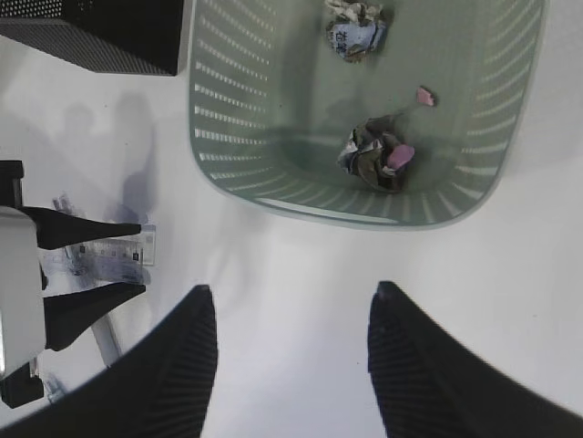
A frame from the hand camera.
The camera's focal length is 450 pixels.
Prompt: How far is the point at [55, 89] from me, looking through this camera? Roughly is fine.
Response: About 356 mm from the camera.

Prompt: Give me the range from the camera to the point at [509, 35]. Roughly is fine.
Response: Looks like 233 mm.

Prompt: How much distance separates the camera from the point at [53, 173]? Roughly is fine.
Response: That's 357 mm.

Prompt: Tell me how far into the scene the point at [368, 265] sits, measured from the camera. Roughly is fine.
Response: 290 mm or so.

